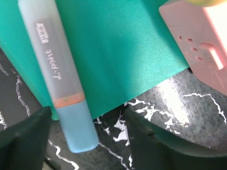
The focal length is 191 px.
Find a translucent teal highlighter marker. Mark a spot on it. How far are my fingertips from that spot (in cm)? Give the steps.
Where the fingertips would meet: at (88, 110), depth ≈ 14.9 cm
Translucent teal highlighter marker: at (53, 59), depth ≈ 12.6 cm
Ahead = object depth - fingertip depth = 12.6 - 14.9 = -2.3 cm
Right of the fingertips ≈ -2.3 cm
Down from the fingertips ≈ -3.6 cm
Total distance = sqrt(ahead^2 + right^2 + down^2) = sqrt((-2.3)^2 + (-2.3)^2 + (-3.6)^2) = 4.9 cm
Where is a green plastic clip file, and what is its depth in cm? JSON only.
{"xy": [129, 25], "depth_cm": 13.2}
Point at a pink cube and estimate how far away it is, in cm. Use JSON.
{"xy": [212, 49], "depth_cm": 8.3}
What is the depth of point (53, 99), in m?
0.135
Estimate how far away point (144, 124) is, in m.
0.103
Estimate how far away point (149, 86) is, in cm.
14.4
